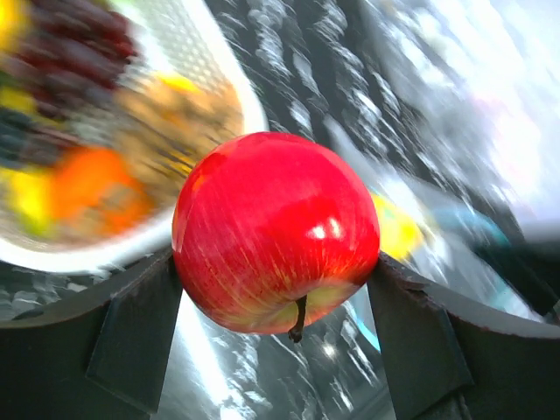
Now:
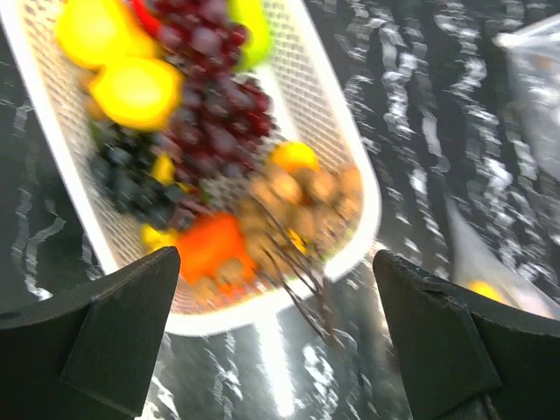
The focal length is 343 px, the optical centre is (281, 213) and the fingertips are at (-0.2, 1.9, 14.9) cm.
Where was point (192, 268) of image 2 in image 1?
[67, 202]
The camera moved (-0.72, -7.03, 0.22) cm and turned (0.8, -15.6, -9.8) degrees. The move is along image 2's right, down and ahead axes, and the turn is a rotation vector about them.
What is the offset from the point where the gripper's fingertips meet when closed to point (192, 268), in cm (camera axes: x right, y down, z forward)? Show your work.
In image 1: (67, 202)
Lens distortion: small
Without the rotation = (67, 202) rotated by (-0.8, 15.6, 9.8) degrees = (184, 183)
Disparity in y = 183 - 268 = -85 px
Pixels from centre = 183 - 213 = -30 px
Depth = (focal length × move down - pixels from centre × move ahead) / disparity = (343 × (-7.03) - (-30) × 0.22) / (-85) = (-2411.29 - (-6.6)) / (-85) = -2404.69 / (-85) = 28.3 cm
Right of the camera = (x - centre x) × depth / focal length = (192 - 281) × 28.3 / 343 = -7.3 cm
Down from the camera = (y - centre y) × depth / focal length = (268 - 213) × 28.3 / 343 = 4.5 cm
Offset = (right, down, depth) - fingertips = (-7.3, 4.5, 28.3) - (-0.2, 1.9, 14.9) = (-7.1, 2.6, 13.4) cm
Would closing now pinch that exact spot? no
